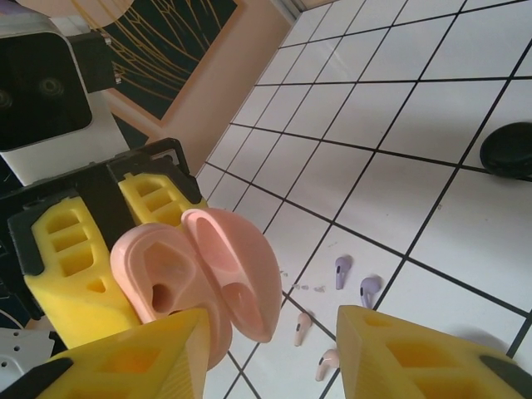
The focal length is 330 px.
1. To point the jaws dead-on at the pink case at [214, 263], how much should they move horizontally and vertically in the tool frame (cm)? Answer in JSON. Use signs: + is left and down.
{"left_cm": 1.8, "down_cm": -0.8}
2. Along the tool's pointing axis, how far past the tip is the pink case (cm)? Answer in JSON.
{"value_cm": 1.8}
